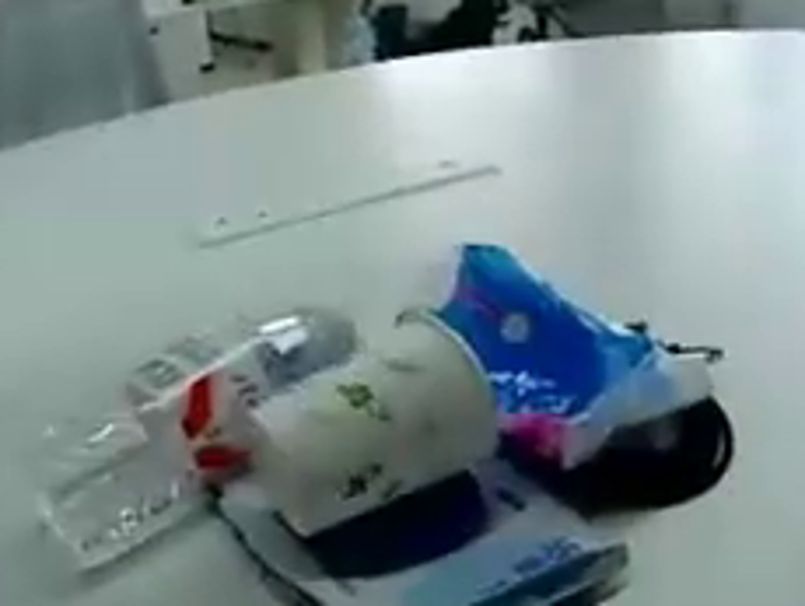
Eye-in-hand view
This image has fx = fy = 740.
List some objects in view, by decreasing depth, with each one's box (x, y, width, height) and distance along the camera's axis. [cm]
white plastic strip: [196, 158, 304, 91], 60.9 cm
blue plastic packet: [434, 245, 238, 224], 32.8 cm
clear plastic bottle: [38, 308, 319, 263], 31.4 cm
white paper cup: [248, 312, 249, 224], 26.9 cm

